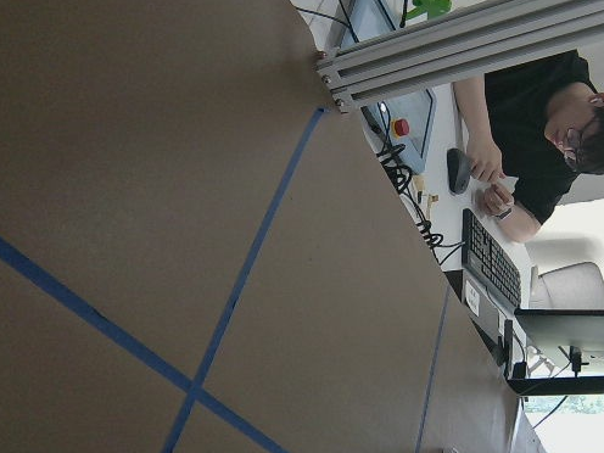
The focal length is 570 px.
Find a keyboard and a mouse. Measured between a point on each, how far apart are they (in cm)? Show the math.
Keyboard: at (484, 256), depth: about 139.0 cm
Mouse: at (459, 163), depth: about 126.8 cm
Offset across the image: about 21.8 cm
Depth offset = 139.0 - 126.8 = 12.2 cm
Distance = sqrt(offset across the image^2 + depth offset^2) = sqrt(21.8^2 + 12.2^2) = 25.0 cm
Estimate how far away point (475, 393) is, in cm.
98.5
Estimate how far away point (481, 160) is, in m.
1.327
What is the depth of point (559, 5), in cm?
51.3
